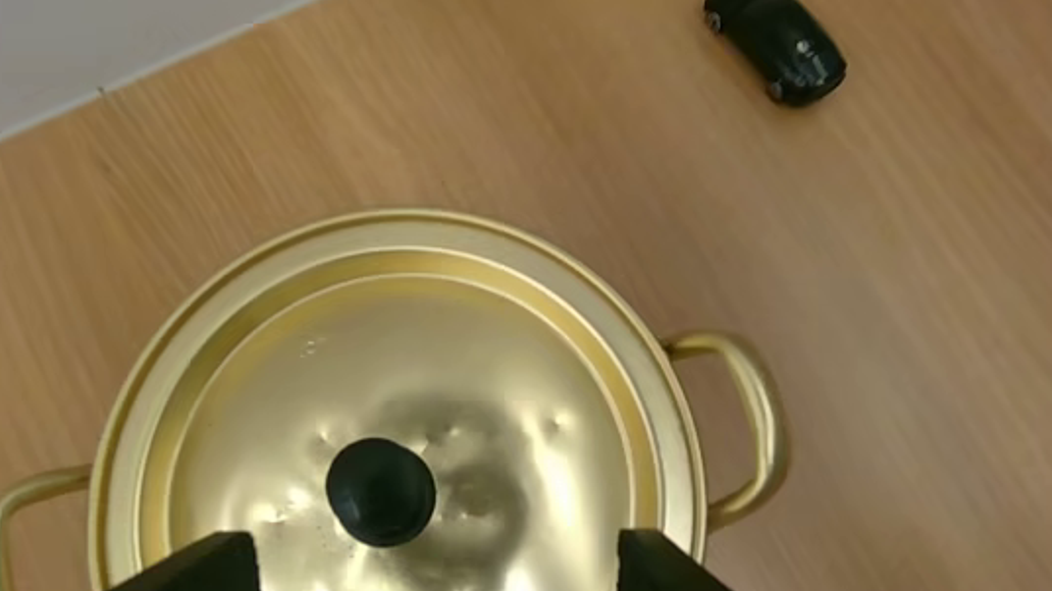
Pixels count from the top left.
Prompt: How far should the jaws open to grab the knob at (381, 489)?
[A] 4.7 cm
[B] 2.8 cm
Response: B

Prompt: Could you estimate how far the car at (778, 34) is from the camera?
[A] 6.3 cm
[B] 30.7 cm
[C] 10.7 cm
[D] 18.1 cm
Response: B

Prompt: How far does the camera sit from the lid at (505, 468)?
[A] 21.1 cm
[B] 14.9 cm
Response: A

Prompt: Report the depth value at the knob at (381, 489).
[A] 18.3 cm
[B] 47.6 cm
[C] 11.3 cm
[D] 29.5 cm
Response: A

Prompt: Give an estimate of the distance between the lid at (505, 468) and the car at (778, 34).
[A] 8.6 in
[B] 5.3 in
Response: A

